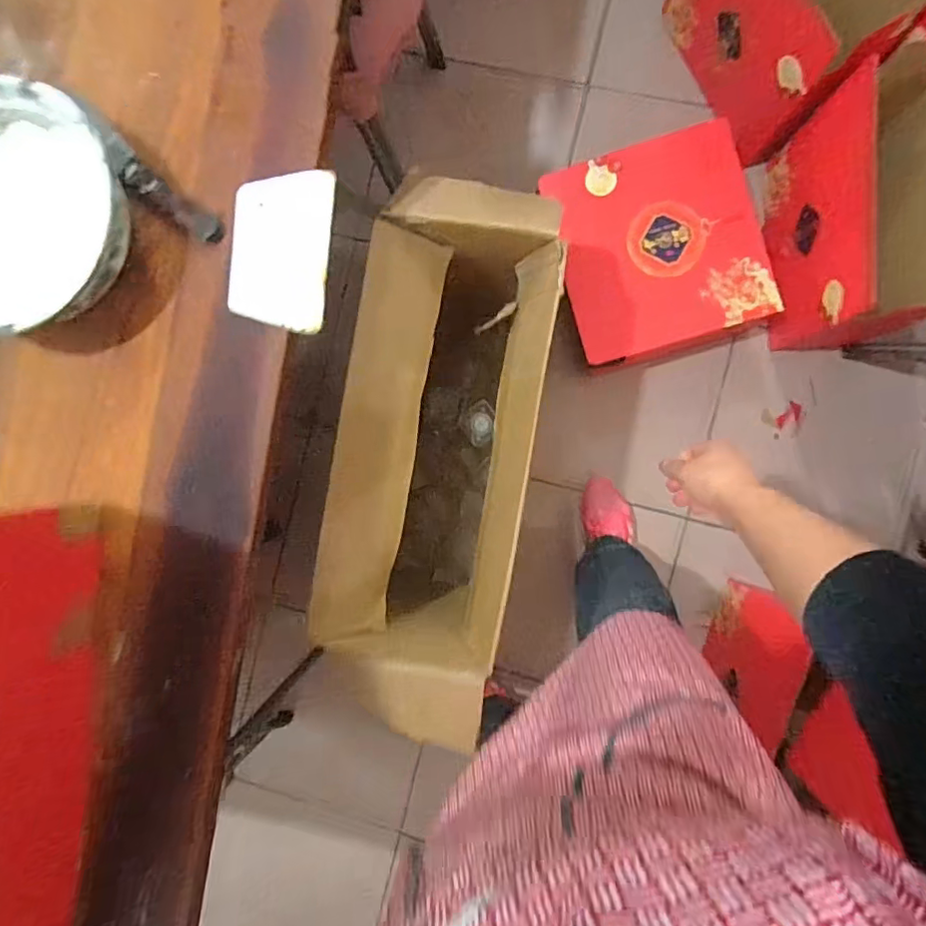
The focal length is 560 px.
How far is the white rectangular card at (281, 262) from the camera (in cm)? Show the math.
Endpoints: (311, 169), (295, 333)
Actual size ≈ 16.1 cm
Apparent size = sqrt((311 - 295)^2 + (333 - 169)^2) = 165 px
Depth = focal length * actual size / apparent size = 560 * 16.1 / 165 = 54.6 cm
